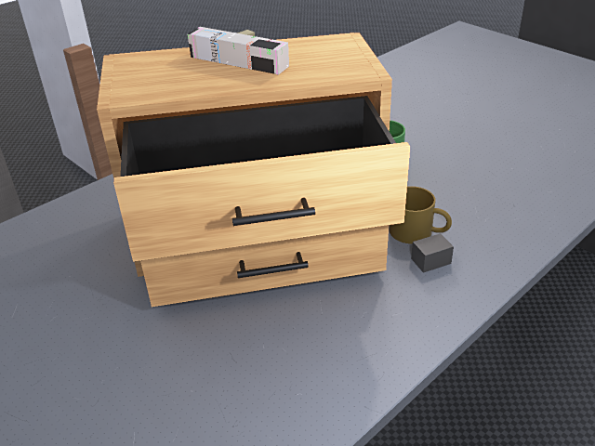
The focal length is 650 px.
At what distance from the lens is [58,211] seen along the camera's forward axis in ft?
4.401

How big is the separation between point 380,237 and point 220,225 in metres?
0.296

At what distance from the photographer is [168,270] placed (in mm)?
1043

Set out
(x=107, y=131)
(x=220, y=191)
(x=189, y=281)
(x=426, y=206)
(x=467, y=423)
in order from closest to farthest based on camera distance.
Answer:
(x=220, y=191)
(x=107, y=131)
(x=189, y=281)
(x=426, y=206)
(x=467, y=423)

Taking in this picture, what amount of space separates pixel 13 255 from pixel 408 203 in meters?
0.750

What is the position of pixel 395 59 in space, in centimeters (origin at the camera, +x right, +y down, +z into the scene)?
(28.9, -48.0, 190.0)

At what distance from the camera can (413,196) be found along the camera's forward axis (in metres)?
1.248

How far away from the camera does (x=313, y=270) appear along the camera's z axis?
3.611 ft

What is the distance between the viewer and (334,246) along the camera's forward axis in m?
1.077

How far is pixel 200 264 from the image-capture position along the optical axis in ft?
3.436

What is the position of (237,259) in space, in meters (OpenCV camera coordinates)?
(-0.097, 0.059, 1.056)

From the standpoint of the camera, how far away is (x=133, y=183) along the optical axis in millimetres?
858

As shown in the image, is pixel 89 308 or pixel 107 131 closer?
pixel 107 131

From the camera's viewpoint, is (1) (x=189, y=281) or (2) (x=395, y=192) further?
(1) (x=189, y=281)

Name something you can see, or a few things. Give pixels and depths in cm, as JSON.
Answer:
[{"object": "mug", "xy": [420, 219], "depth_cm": 118.4}, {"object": "block", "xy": [431, 253], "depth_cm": 113.1}, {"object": "box", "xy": [239, 50], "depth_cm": 106.3}]

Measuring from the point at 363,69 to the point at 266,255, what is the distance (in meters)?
0.344

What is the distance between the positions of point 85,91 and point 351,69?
1.625 metres

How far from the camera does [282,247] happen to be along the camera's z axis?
1.058 m
